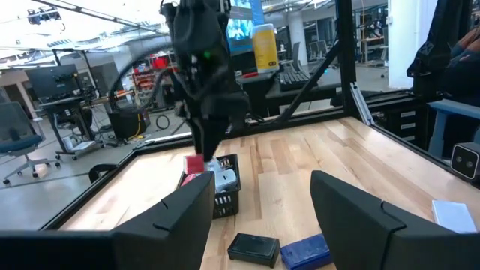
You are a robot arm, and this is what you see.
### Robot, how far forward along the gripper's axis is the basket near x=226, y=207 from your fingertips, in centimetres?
23.3 cm.

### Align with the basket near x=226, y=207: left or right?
For the basket near x=226, y=207, it's left.

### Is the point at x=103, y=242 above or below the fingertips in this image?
The point at x=103, y=242 appears below the fingertips in the image.

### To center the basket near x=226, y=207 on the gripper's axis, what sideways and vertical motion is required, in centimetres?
Shift 3.7 cm left and 18.4 cm down.

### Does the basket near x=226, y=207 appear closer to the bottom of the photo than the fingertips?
Yes.

